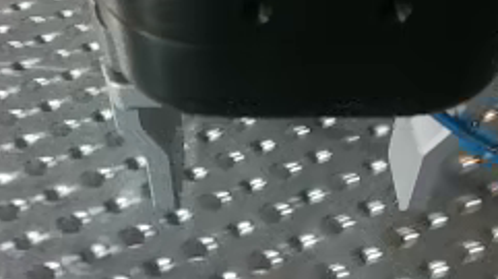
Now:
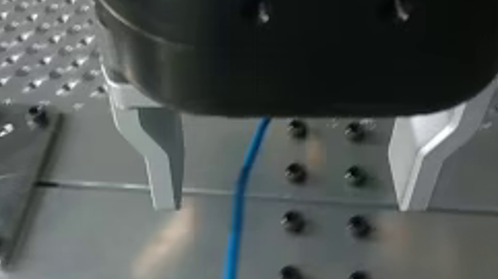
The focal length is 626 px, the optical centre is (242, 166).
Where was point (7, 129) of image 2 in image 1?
out of view
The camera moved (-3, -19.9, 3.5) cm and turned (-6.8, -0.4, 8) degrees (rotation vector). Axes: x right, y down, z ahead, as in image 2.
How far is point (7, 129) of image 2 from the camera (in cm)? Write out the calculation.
Same point in image 1: out of view, so can't triangulate
Depth by eye ≈ 33.4 cm
